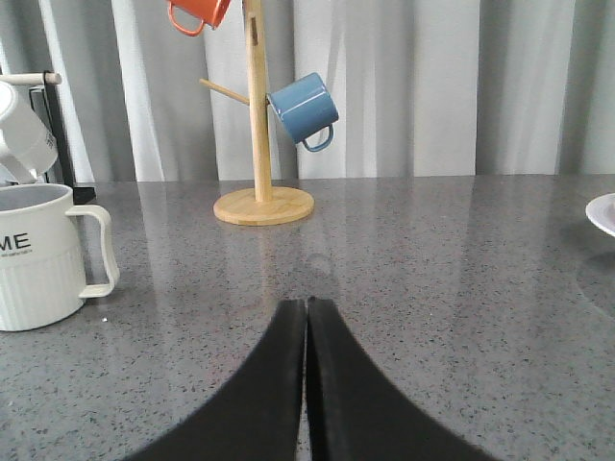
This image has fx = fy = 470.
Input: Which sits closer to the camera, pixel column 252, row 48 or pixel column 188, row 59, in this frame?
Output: pixel column 252, row 48
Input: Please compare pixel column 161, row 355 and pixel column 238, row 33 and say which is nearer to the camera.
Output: pixel column 161, row 355
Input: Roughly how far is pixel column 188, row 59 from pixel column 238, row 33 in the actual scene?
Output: roughly 4.2 inches
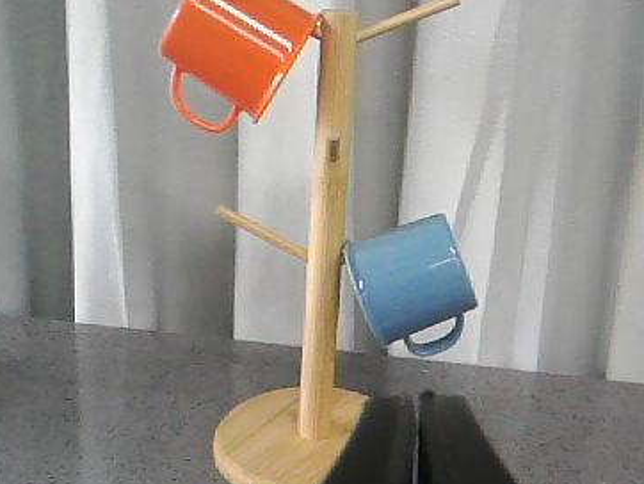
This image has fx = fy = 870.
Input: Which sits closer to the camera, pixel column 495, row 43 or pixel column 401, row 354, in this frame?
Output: pixel column 495, row 43
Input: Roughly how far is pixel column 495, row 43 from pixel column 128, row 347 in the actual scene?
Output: roughly 14.8 inches
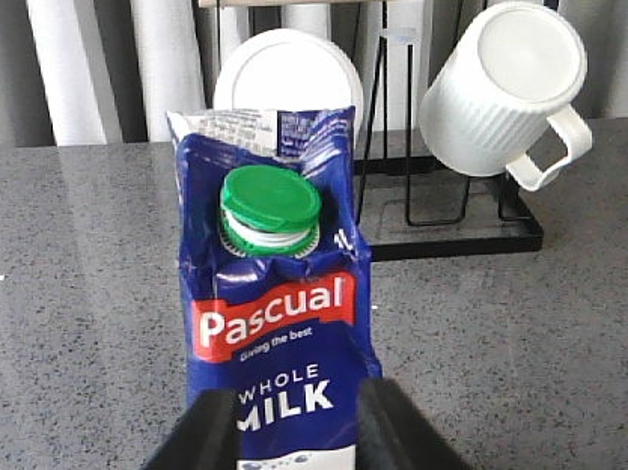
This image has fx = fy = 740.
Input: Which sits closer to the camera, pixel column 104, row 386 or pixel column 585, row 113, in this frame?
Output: pixel column 104, row 386
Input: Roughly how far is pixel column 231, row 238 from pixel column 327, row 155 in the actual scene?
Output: roughly 1.8 inches
